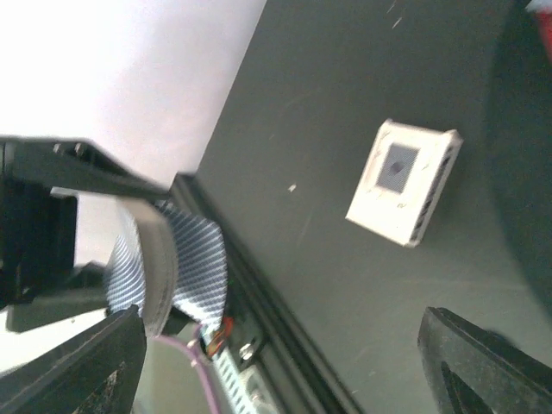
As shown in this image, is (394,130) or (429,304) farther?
(394,130)

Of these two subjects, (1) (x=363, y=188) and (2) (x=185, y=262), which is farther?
(1) (x=363, y=188)

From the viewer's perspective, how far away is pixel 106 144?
1.952 ft

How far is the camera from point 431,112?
0.283 metres

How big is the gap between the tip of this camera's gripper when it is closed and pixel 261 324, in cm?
32.9

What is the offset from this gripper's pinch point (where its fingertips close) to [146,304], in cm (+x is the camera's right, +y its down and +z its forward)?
(-6.0, 1.1, 5.7)

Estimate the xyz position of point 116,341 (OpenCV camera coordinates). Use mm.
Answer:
(-37, 31, 79)

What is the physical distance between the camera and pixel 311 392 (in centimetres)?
33.8

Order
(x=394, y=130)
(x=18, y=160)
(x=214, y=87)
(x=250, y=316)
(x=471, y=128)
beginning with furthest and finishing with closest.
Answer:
(x=214, y=87)
(x=250, y=316)
(x=394, y=130)
(x=471, y=128)
(x=18, y=160)

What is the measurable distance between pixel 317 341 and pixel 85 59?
1.711 ft

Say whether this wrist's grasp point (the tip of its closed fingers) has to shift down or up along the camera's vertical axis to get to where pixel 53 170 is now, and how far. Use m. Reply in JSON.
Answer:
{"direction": "up", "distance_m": 0.053}

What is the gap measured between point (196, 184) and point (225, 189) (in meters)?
0.109

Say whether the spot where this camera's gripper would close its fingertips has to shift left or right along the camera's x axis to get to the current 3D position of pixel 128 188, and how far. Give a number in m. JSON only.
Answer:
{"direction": "left", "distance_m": 0.082}

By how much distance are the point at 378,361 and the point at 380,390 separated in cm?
2.2

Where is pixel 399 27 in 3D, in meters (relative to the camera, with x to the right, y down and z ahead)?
(0.122, -0.173, 0.320)

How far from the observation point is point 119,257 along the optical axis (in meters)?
0.179

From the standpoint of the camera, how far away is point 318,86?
0.398 meters

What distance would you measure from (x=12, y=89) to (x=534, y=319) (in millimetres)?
662

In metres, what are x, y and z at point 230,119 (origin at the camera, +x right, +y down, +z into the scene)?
(-0.068, -0.145, 0.551)

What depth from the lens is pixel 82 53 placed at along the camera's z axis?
0.507 m

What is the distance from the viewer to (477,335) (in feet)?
0.234

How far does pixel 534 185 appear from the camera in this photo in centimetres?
21.9

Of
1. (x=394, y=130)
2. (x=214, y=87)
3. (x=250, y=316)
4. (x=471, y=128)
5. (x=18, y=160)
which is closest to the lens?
(x=18, y=160)

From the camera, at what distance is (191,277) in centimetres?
18.1

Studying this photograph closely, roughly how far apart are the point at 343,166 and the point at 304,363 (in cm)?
21.1

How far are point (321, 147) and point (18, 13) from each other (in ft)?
1.470
